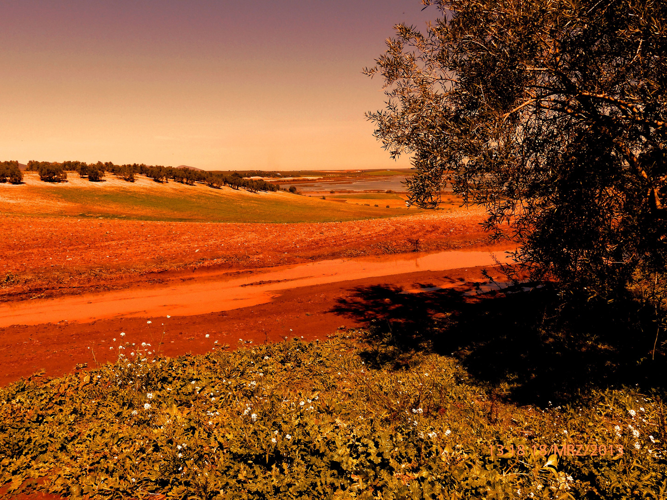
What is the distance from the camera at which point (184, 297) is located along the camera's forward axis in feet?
53.8

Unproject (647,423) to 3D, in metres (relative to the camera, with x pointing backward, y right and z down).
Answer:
(-6.29, 5.78, 3.21)

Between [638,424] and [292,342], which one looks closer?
[638,424]

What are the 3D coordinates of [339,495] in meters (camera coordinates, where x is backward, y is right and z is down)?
(-4.69, 0.09, 3.38)

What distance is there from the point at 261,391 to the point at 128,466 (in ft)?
9.69

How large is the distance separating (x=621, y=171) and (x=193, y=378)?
11.1 m

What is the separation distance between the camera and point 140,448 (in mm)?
6035

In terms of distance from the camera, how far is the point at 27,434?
6.37 metres

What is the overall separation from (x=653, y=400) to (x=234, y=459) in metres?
8.77

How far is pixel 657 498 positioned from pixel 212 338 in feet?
37.1

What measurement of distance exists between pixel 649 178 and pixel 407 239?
21940 mm

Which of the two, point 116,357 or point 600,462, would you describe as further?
point 116,357

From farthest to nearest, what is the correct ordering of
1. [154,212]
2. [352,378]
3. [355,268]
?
1. [154,212]
2. [355,268]
3. [352,378]

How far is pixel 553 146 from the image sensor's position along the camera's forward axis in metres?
8.34

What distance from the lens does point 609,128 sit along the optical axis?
7.13 meters

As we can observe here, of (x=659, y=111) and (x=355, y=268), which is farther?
(x=355, y=268)

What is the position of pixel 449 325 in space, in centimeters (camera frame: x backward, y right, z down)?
(-1284, 436, 285)

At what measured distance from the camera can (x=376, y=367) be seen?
387 inches

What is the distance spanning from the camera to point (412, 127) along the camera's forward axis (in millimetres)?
9609

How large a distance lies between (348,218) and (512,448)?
142ft

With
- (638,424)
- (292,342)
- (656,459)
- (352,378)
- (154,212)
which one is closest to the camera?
(656,459)

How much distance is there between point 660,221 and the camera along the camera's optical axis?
7.04m

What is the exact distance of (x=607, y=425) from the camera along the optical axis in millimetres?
6484
